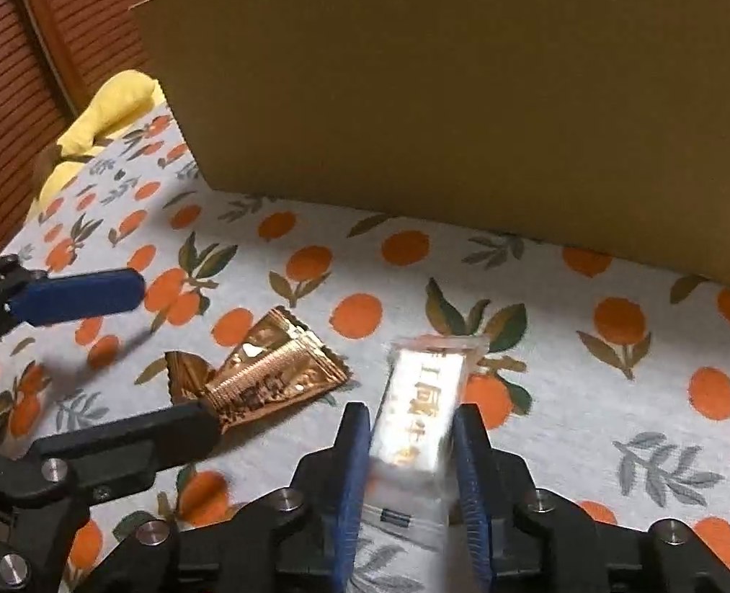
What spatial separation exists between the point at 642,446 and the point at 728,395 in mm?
41

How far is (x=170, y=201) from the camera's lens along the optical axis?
26.0cm

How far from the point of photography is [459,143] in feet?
0.503

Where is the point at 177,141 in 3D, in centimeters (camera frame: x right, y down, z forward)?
(-15.5, -12.5, 32.4)

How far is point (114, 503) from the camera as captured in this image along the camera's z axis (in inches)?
5.30

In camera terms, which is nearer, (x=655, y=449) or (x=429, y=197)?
(x=655, y=449)

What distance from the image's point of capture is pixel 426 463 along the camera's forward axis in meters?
0.114

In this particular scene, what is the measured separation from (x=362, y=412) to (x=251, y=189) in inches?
6.44

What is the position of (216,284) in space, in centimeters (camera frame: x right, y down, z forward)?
(-6.9, -0.5, 19.8)

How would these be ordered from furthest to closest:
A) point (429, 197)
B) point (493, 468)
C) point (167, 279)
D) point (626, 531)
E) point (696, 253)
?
point (167, 279) → point (429, 197) → point (696, 253) → point (493, 468) → point (626, 531)

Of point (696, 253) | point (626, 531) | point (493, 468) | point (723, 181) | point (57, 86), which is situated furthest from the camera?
point (57, 86)

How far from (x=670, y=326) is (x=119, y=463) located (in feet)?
0.586

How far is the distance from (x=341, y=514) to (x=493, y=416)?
6.9 centimetres

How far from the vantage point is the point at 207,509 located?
129 millimetres

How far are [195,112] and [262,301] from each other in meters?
0.108

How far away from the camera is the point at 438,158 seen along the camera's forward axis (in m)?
0.164

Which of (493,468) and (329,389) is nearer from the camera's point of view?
(493,468)

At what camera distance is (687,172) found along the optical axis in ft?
0.373

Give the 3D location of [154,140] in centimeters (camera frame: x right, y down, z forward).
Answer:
(-18.7, -13.5, 34.2)

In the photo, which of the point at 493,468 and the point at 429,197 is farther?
the point at 429,197

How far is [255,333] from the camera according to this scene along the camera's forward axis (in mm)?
149

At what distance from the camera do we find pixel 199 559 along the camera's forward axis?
0.219 feet

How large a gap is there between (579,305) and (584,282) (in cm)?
1.2
